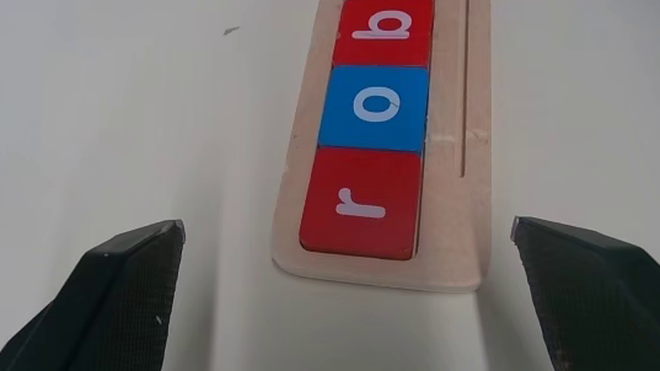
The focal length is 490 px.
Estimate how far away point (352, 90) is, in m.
0.138
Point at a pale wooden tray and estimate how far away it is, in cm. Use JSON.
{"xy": [449, 262], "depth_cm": 11.6}
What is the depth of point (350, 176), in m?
0.126
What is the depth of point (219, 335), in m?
0.125
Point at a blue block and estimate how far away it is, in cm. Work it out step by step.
Location: (375, 105)
Edge pixels: (325, 103), (425, 111)
Apparent size = √((425 - 325)² + (111 - 103)²) = 100 px
True size ≈ 2.8 cm
Depth = focal length × true size / apparent size = 490 × 2.8 / 100 = 13.7 cm
